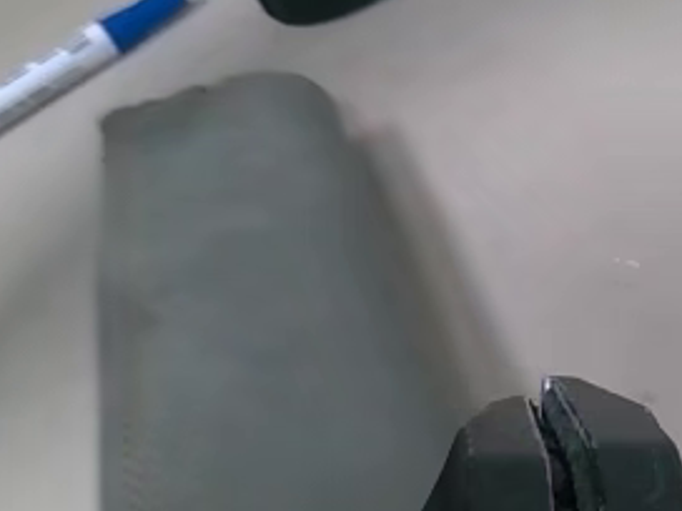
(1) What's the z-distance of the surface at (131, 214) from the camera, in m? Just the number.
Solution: 0.224
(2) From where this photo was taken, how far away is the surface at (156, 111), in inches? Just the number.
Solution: 10.0
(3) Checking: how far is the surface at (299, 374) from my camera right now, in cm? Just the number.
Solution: 17.0
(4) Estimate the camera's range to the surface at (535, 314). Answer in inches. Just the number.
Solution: 7.7
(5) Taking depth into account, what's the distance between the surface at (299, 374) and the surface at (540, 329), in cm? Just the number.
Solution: 5.1
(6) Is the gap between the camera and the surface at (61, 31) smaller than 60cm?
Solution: Yes
